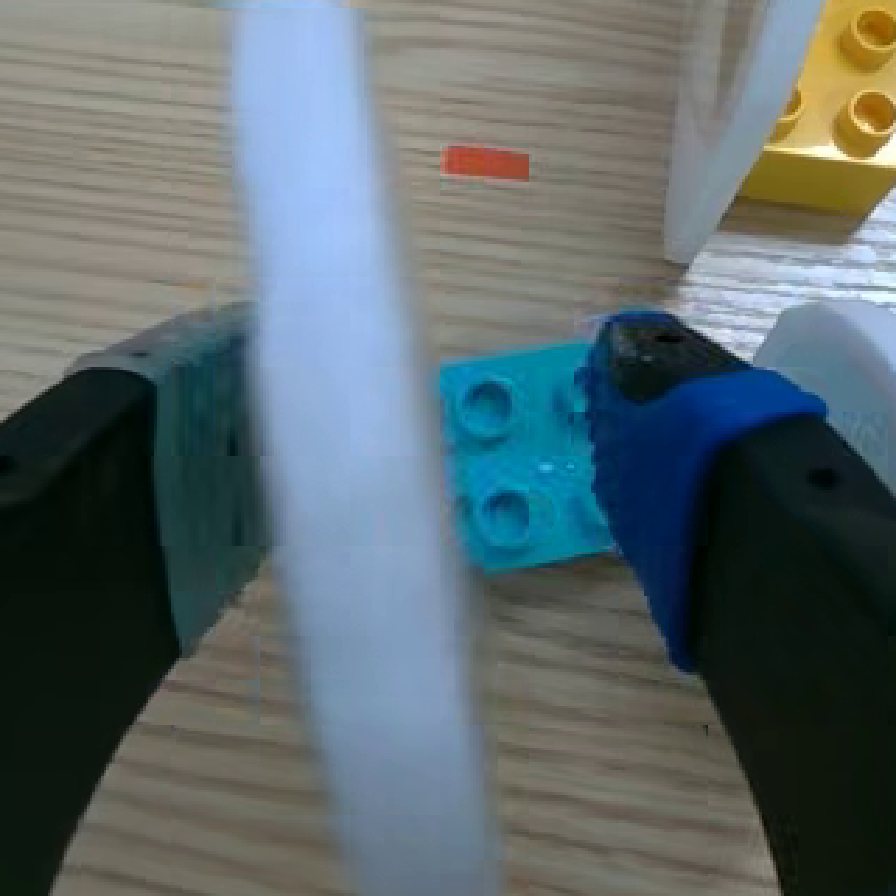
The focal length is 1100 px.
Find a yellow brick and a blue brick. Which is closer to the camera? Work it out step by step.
Yellow brick: pixel (838, 152), depth ≈ 18.8 cm
Blue brick: pixel (513, 407), depth ≈ 16.8 cm
Compare the depths: 16.8 < 18.8
Closer: blue brick
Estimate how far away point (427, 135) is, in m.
0.211
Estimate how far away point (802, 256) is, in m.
0.205
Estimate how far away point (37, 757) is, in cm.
8.3
